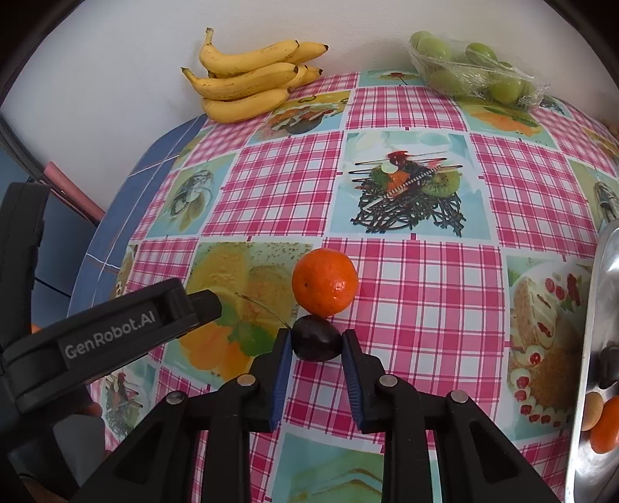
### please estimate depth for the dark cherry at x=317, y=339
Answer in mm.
115mm

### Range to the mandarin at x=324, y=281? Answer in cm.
12.0cm

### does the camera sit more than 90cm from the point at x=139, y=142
No

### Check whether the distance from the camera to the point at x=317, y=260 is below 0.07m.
No

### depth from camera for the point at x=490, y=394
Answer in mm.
91mm

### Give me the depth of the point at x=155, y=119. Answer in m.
0.419m

